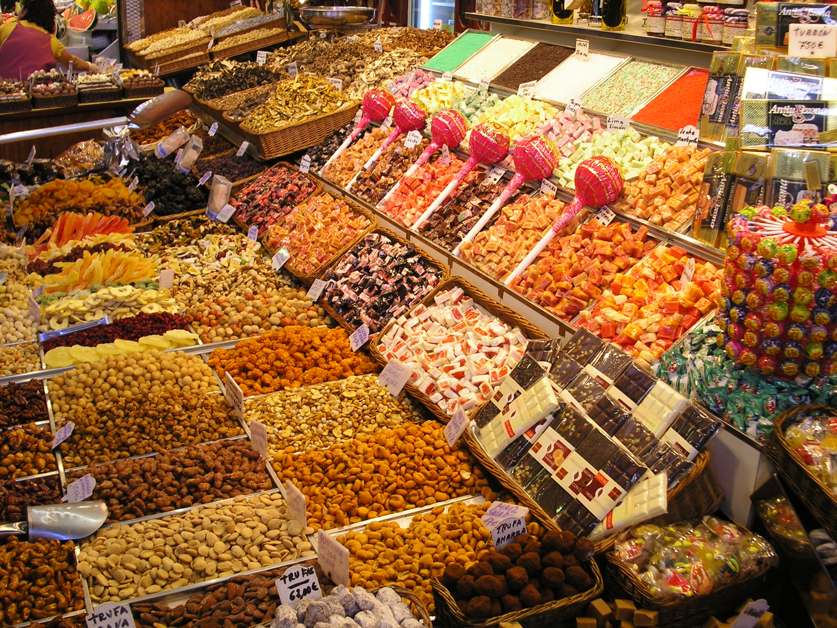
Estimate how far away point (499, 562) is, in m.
1.269
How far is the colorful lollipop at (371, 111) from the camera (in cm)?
291.0
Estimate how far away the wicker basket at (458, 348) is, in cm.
181.0
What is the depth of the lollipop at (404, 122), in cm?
271.9
